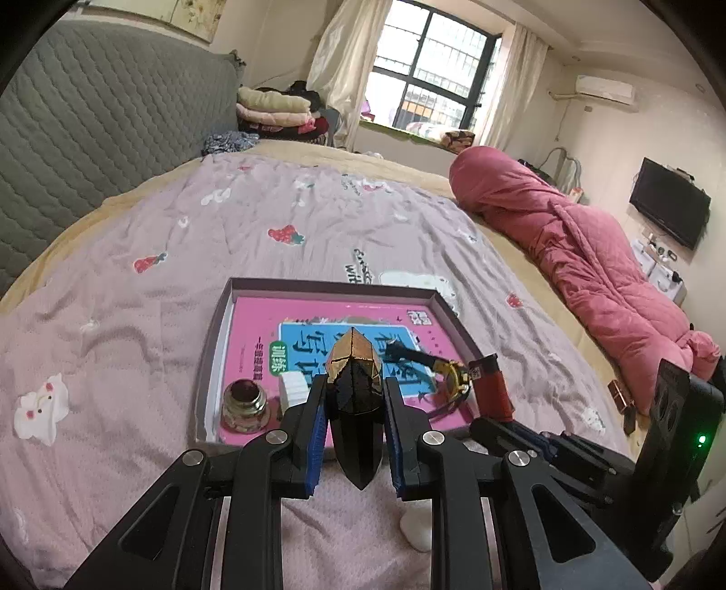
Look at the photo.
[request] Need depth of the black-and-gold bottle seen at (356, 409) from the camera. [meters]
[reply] approx. 0.104 m
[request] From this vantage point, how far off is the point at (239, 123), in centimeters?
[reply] approx. 139.3 cm
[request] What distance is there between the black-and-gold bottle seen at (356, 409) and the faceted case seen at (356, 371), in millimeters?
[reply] approx. 15 mm
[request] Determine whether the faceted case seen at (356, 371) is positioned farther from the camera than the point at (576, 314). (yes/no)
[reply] no
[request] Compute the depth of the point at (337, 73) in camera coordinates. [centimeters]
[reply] approx. 183.8 cm
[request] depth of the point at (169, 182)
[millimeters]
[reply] approx. 587 mm
